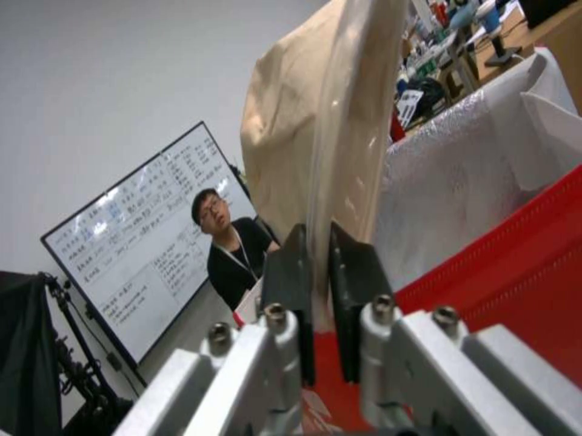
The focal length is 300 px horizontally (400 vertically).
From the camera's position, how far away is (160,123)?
2593 mm

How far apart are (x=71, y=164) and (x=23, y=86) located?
19.74 inches

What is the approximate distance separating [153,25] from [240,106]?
956 millimetres

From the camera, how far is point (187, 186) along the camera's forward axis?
2572 mm

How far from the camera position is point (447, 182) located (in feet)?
1.132

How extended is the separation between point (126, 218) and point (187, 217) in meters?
0.466

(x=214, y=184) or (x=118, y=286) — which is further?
(x=214, y=184)

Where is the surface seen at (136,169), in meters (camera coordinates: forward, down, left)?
(2.352, -0.300, 1.222)

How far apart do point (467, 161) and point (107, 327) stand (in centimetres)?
228.0

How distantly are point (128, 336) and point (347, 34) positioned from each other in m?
2.352

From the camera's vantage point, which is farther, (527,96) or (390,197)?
(390,197)

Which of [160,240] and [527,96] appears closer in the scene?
[527,96]

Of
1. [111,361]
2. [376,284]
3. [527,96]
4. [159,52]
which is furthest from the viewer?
[159,52]

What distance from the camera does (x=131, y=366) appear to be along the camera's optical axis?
6.662ft

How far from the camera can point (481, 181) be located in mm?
318

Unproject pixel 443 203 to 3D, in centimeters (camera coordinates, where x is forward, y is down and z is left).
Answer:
(35.4, -1.4, -18.6)

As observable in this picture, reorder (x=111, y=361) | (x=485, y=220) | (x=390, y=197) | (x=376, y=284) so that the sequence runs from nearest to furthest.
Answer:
(x=376, y=284) < (x=485, y=220) < (x=390, y=197) < (x=111, y=361)

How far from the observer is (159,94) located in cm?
263.9

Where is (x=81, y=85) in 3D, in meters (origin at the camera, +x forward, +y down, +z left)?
(2.288, -0.786, 1.619)

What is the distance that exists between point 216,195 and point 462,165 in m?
1.596

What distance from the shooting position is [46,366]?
89.7 centimetres

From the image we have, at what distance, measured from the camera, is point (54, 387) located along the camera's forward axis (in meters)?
0.891

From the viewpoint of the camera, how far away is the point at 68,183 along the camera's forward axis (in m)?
2.096
